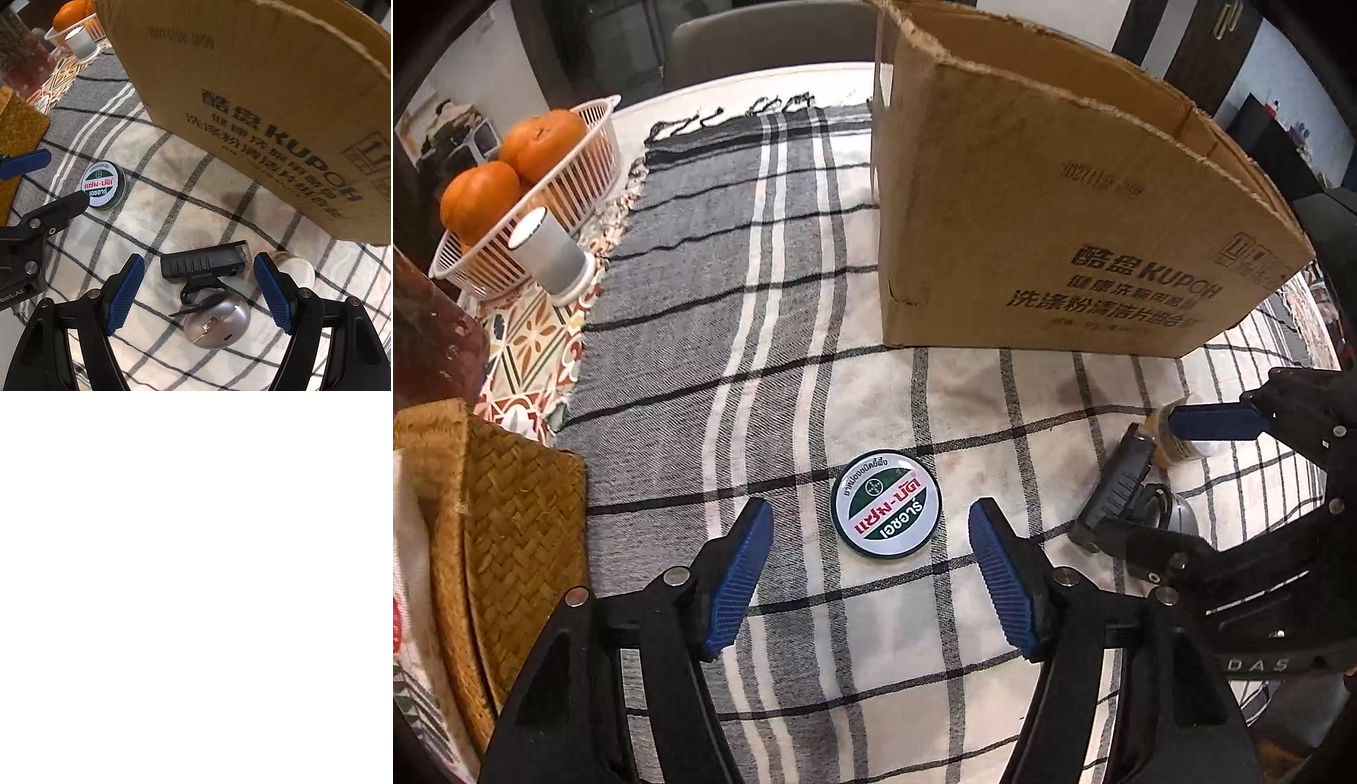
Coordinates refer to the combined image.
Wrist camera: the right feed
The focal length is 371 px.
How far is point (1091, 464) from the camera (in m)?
0.181
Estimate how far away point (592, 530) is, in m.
0.156
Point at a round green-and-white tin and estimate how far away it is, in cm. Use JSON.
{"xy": [886, 504], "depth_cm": 15.4}
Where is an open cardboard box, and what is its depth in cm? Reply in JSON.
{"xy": [1062, 223], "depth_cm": 10.1}
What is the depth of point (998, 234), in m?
0.110
